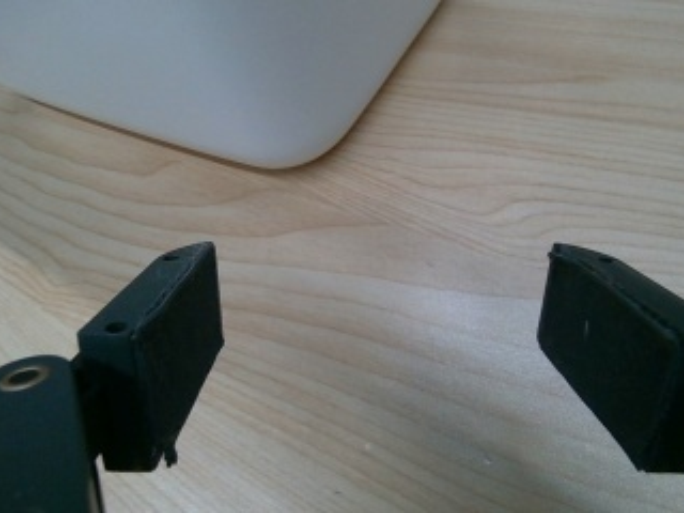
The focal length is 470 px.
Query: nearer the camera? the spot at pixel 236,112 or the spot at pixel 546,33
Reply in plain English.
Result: The spot at pixel 236,112 is closest.
